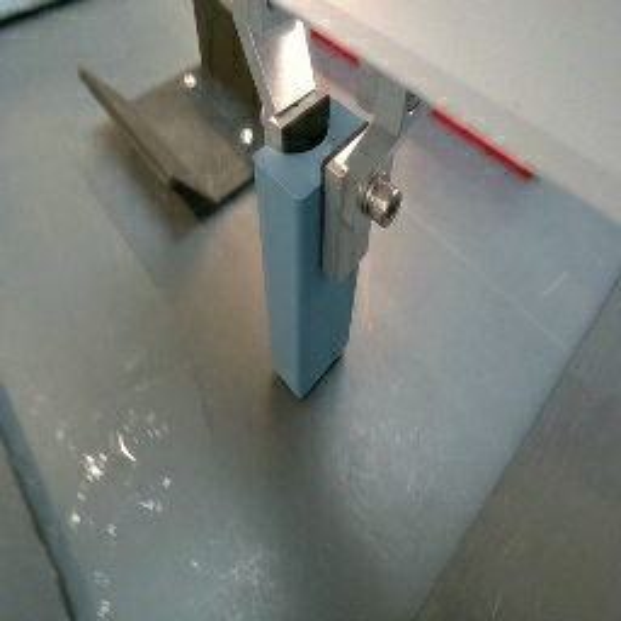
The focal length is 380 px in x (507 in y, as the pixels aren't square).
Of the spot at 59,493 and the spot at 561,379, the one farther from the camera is the spot at 561,379.
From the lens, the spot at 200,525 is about 7 inches away.
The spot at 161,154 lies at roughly 10 inches from the camera.
